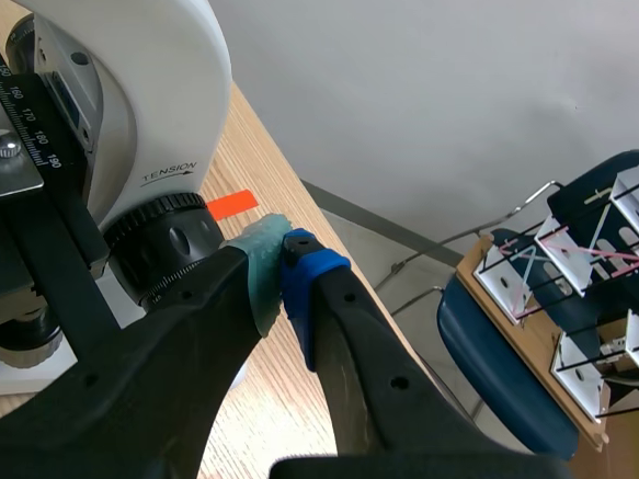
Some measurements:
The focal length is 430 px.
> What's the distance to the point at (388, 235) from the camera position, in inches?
61.0 inches.
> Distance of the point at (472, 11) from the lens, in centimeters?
85.8 centimeters.
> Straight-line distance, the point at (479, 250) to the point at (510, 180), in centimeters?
32.4 centimeters.
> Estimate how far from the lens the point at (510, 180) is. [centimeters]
125.6 centimeters.
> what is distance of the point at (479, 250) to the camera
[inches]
41.9 inches.
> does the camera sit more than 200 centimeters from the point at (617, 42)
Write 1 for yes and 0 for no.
0
